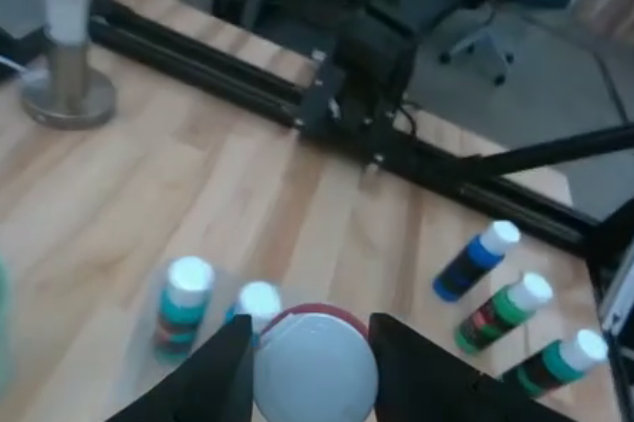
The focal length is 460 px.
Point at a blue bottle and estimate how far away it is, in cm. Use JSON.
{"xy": [481, 256], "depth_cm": 43.2}
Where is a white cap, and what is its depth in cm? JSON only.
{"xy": [532, 290], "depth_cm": 38.1}
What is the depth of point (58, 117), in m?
0.465
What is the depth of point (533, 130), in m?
2.608
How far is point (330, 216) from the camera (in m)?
0.510
